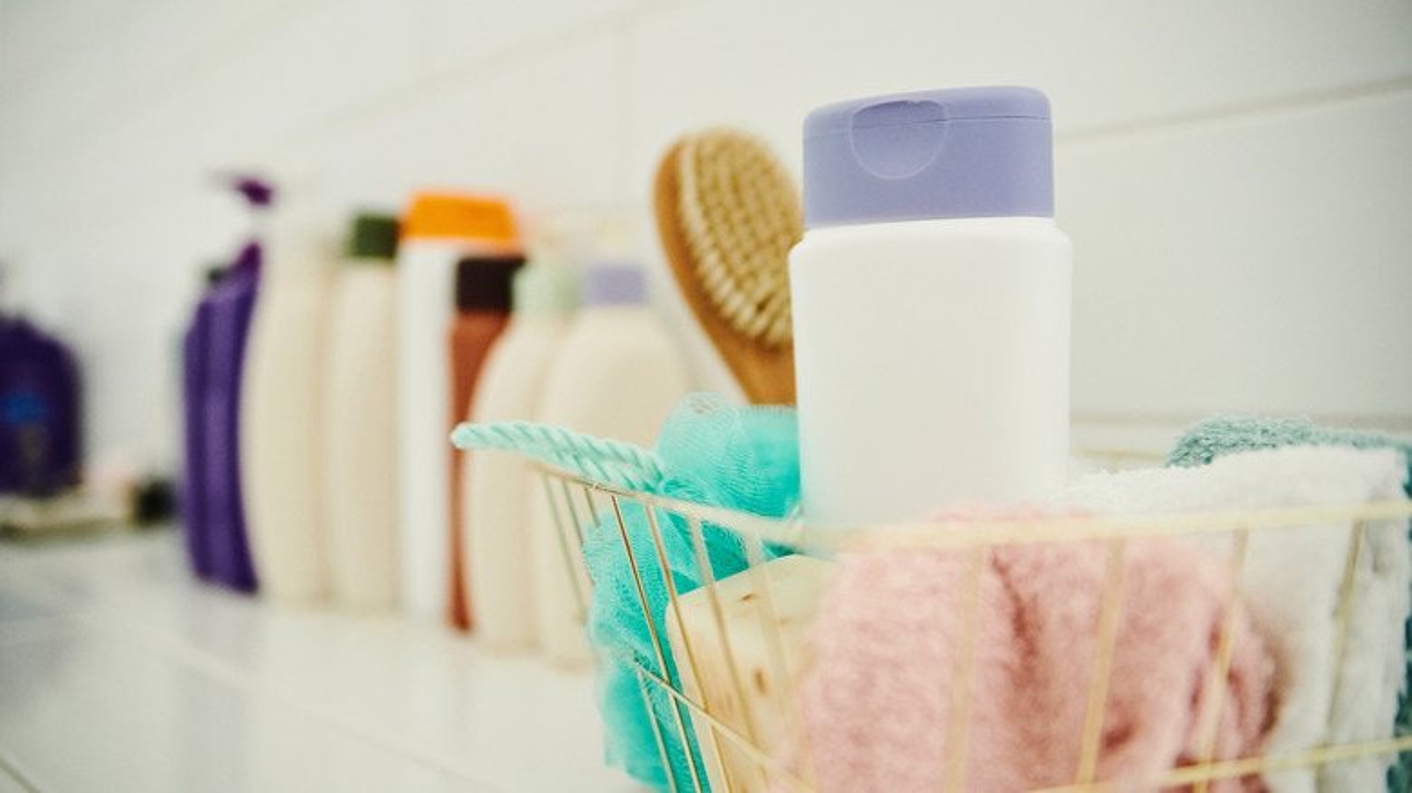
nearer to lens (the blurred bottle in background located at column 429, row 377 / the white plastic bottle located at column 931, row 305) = the white plastic bottle
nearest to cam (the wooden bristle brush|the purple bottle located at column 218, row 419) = the wooden bristle brush
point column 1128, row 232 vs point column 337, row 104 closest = point column 1128, row 232
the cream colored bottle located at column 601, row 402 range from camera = 0.49 m
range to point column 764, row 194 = 0.43 m
